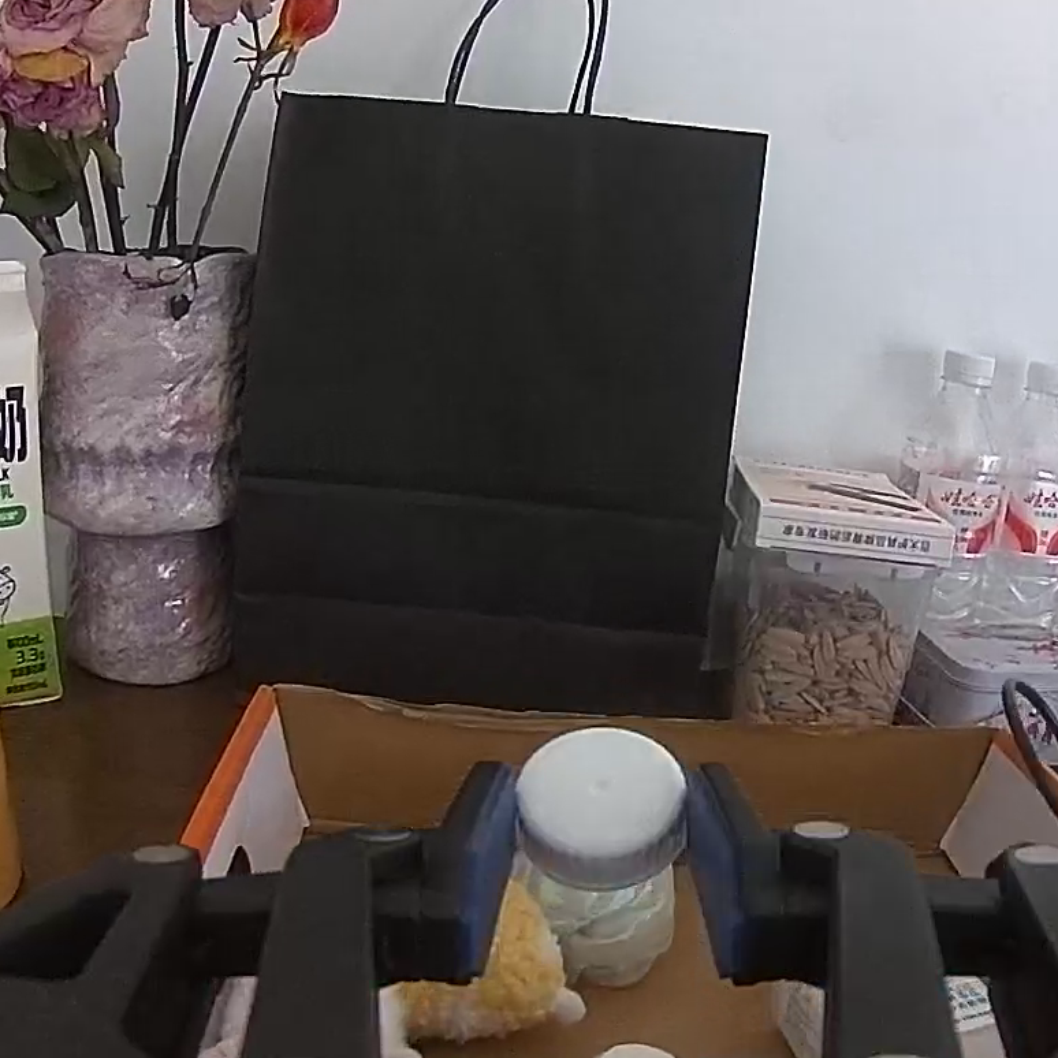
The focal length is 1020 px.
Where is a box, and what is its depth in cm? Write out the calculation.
Position in the image: (833, 565)
Opposite edges: (729, 589), (926, 606)
Apparent size = √((926 − 729)² + (606 − 589)²) = 198 px
True size ≈ 11.0 cm
Depth = focal length × true size ÷ apparent size = 1020 × 11.0 ÷ 198 = 56.7 cm
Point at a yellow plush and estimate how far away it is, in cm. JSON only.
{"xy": [522, 990], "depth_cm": 30.1}
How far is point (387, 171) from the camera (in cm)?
48.4
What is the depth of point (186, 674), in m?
0.547
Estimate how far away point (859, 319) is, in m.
0.624
